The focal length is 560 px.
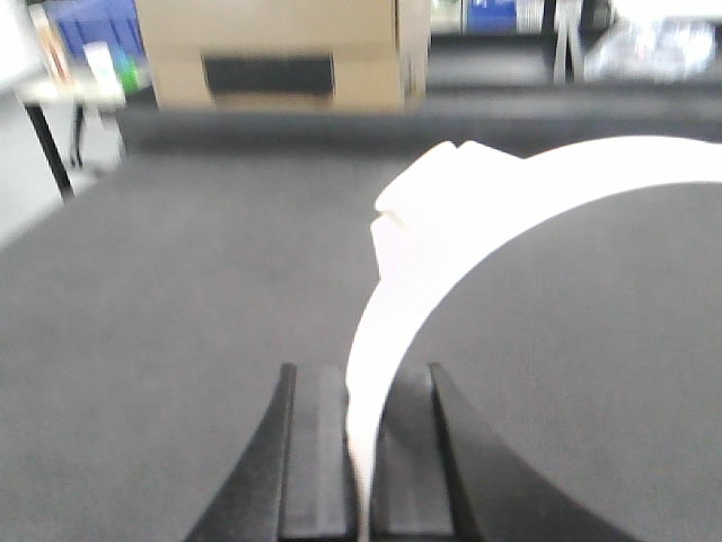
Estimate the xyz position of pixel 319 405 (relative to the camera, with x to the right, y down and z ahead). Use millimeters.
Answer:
(-7, 26, 96)

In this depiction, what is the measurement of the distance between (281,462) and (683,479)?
446 millimetres

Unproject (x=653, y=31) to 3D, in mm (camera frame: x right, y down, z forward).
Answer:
(729, -553, 1403)

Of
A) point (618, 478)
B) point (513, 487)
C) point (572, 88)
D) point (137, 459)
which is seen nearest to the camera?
point (513, 487)

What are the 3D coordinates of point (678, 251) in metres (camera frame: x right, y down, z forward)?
(0.369, -0.002, 0.656)

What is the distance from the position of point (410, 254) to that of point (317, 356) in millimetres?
468

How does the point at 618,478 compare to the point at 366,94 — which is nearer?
the point at 618,478

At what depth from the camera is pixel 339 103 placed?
942 mm

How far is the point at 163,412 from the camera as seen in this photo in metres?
0.524

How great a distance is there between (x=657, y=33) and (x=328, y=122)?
0.962 meters

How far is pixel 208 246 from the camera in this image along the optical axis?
2.503 ft

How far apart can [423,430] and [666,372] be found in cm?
50.2

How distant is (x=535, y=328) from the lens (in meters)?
0.574

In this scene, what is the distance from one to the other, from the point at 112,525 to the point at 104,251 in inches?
17.27

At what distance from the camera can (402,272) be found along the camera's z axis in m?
0.112

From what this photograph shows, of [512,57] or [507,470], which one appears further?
[512,57]

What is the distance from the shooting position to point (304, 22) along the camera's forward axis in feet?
2.907

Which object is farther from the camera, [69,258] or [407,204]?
[69,258]

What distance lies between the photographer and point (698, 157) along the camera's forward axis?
4.40 inches

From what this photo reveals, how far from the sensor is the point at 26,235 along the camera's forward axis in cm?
83.3

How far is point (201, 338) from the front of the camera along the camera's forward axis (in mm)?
608

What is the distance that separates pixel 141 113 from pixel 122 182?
5.73 inches

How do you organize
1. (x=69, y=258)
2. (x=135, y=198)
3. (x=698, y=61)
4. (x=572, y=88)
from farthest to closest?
(x=698, y=61), (x=572, y=88), (x=135, y=198), (x=69, y=258)
